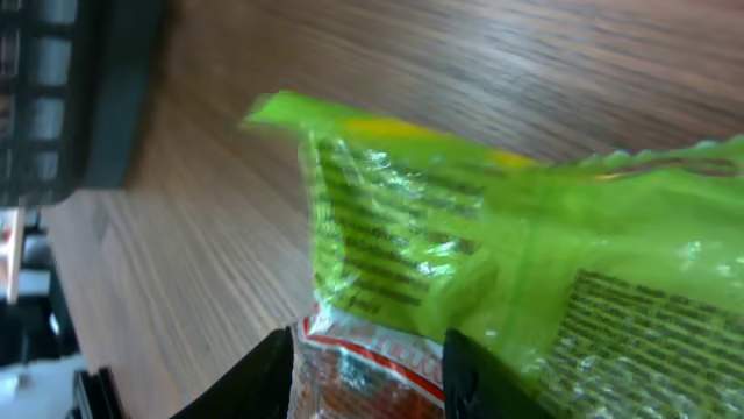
- side shift to align with the green packet: Right 4.2 cm
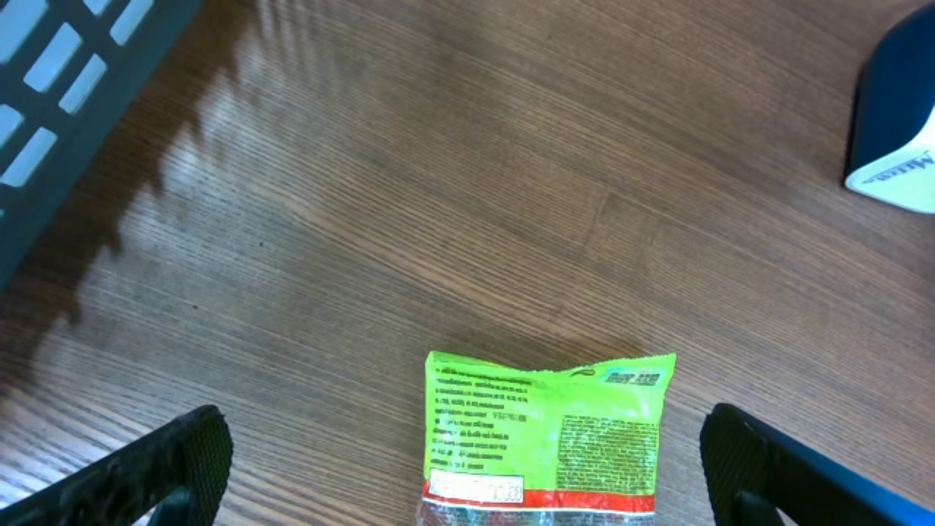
- side shift to align with the green packet: Right 3.9 cm
